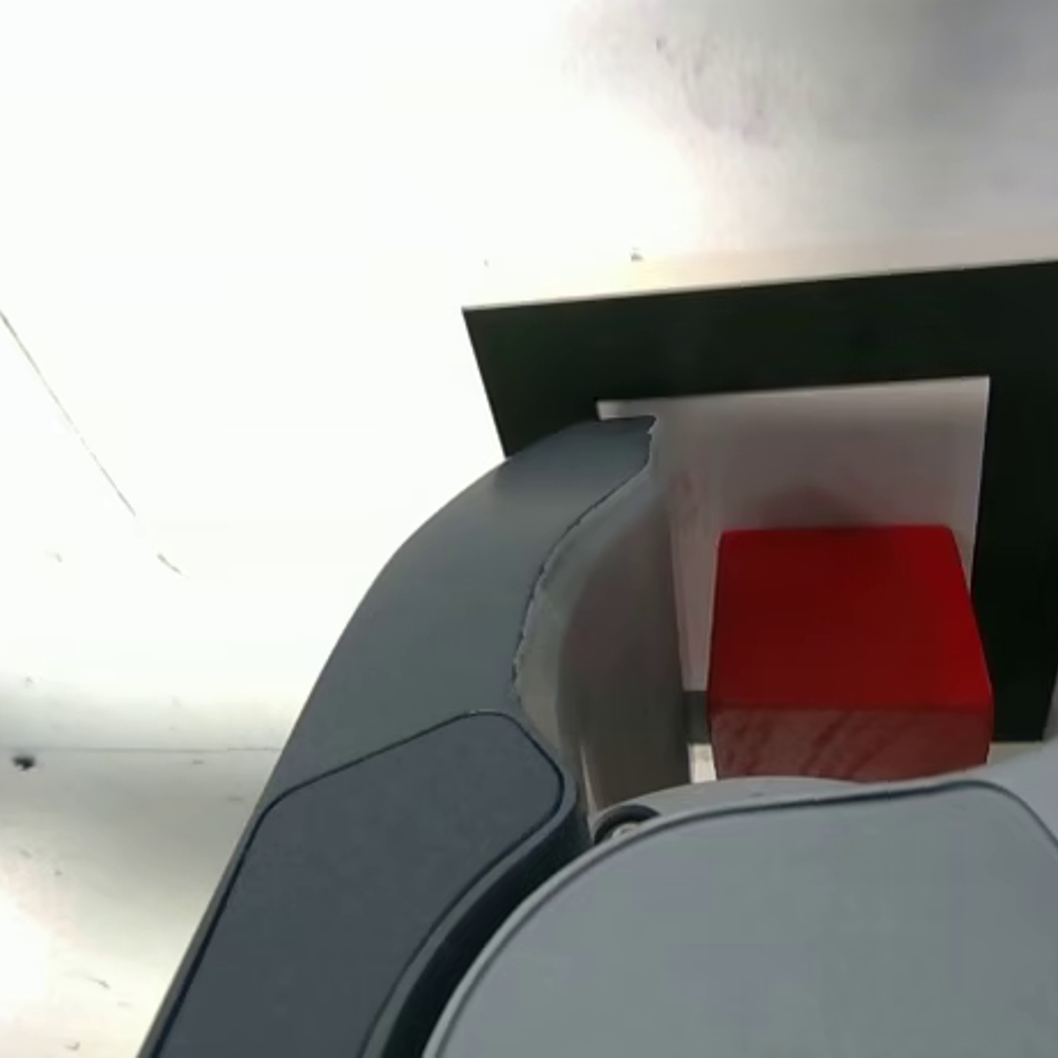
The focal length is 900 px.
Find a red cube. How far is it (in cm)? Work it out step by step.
Pixel: (848, 673)
Endpoints: (713, 658), (981, 651)
Size in the image = sqrt((981 - 713)**2 + (658 - 651)**2) = 268 px
Physical size ~ 3.8 cm
Depth = focal length * physical size / size in the image = 900 * 3.8 / 268 = 12.8 cm
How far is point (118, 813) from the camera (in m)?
0.24
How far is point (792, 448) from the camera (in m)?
0.15
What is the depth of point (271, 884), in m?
0.07
